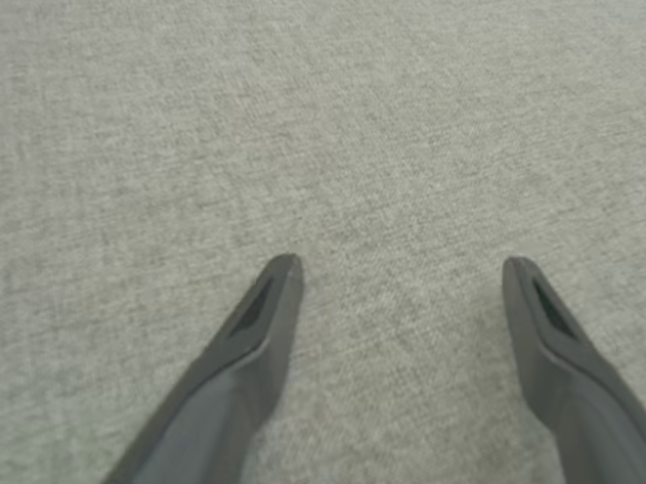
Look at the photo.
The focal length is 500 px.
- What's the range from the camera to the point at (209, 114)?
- 136 millimeters.
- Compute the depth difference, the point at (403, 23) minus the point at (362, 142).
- 51 millimeters.
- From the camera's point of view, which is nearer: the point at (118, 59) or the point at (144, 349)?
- The point at (144, 349).
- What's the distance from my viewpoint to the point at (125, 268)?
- 102 millimeters.
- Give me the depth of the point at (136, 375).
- 89 millimeters.
